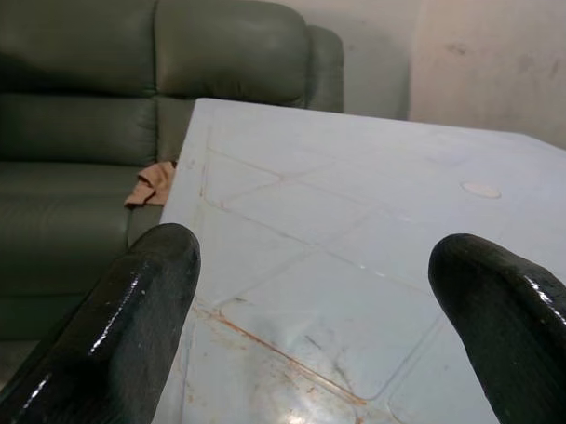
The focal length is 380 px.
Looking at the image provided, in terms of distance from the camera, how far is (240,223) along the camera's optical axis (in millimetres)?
350

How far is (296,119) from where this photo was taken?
0.78 meters

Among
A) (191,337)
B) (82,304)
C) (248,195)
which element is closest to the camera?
(82,304)

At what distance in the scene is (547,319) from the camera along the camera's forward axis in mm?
62

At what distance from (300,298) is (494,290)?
0.652ft

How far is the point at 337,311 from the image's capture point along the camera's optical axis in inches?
10.17

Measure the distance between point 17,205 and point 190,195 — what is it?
0.76 m

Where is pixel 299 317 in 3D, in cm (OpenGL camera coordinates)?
(1.1, -7.0, -24.9)

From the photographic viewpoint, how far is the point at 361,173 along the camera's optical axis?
1.683 ft

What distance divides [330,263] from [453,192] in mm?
268

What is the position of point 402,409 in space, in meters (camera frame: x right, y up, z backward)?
(0.063, -0.104, -0.196)

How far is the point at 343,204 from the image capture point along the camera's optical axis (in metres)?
0.42

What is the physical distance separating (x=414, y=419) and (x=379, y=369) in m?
0.03

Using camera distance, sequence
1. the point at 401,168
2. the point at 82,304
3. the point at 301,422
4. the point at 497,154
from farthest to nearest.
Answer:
the point at 497,154
the point at 401,168
the point at 301,422
the point at 82,304

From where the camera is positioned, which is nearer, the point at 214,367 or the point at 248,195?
the point at 214,367

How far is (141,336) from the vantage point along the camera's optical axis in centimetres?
6.6

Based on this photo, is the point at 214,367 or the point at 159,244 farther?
the point at 214,367

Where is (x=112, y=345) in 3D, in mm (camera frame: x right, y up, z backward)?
(-26, -21, -59)

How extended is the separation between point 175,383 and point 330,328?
9.9 cm

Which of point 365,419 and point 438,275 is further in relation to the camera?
point 365,419

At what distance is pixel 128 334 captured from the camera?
0.204ft

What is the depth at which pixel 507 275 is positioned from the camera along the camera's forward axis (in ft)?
0.24

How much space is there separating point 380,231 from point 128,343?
0.33 metres
